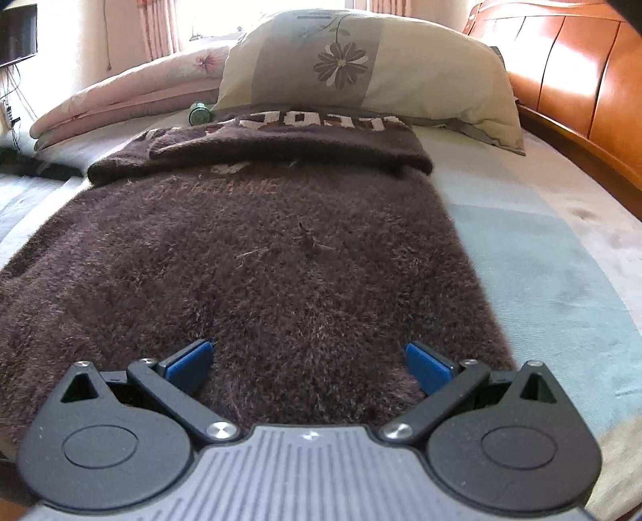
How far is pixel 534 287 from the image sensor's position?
0.17 meters

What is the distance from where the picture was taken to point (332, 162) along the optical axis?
0.983ft

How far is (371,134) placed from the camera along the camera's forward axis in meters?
0.34

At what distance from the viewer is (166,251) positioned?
0.651 ft

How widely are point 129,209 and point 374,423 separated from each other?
28.0 cm

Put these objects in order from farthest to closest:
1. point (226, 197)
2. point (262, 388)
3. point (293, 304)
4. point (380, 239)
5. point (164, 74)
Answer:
1. point (164, 74)
2. point (226, 197)
3. point (380, 239)
4. point (293, 304)
5. point (262, 388)

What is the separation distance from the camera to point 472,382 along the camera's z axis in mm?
70

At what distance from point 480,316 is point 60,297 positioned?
0.28 meters

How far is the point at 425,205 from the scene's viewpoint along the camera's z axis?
225mm

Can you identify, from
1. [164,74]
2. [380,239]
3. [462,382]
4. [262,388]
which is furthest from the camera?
[164,74]

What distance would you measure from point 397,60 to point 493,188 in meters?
0.40

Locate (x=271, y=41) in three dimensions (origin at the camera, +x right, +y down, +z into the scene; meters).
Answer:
(-0.087, -0.512, 0.514)

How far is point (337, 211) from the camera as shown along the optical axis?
0.23 meters

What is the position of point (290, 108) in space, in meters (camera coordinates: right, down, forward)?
(-0.042, -0.341, 0.556)

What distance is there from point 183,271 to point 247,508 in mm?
170

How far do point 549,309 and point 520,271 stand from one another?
1.61 inches

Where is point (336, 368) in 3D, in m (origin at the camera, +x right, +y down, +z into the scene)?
(0.012, 0.044, 0.131)

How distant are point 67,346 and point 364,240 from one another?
208 millimetres

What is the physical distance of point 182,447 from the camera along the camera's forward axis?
0.146 feet

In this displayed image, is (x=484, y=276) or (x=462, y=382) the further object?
(x=484, y=276)

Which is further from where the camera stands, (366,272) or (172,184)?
(172,184)

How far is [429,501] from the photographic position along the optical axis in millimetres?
33

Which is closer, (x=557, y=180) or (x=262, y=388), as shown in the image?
(x=262, y=388)
